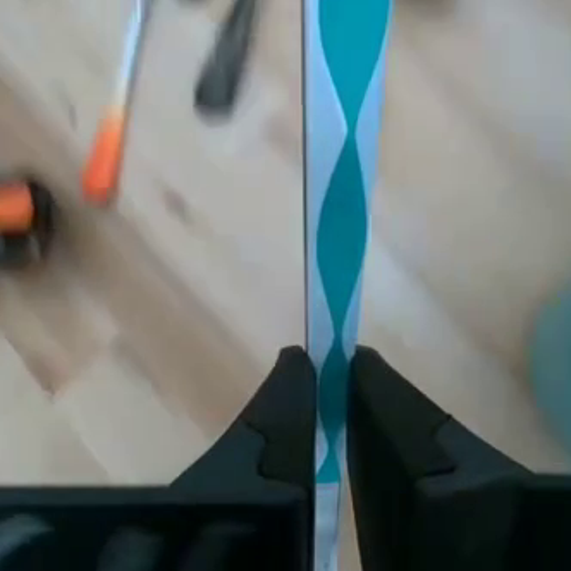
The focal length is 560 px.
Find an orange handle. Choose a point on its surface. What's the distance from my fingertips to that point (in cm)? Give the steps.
Where the fingertips would meet: at (322, 375), depth ≈ 10.9 cm
Orange handle: at (102, 165), depth ≈ 26.4 cm
Ahead = object depth - fingertip depth = 26.4 - 10.9 = 15.5 cm
Right of the fingertips ≈ -8.9 cm
Down from the fingertips ≈ -7.3 cm
Distance = √(ahead² + right² + down²) = √(15.5² + (-8.9)² + (-7.3)²) = 19.3 cm
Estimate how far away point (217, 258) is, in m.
0.251
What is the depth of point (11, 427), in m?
0.249
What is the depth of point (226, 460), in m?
0.064
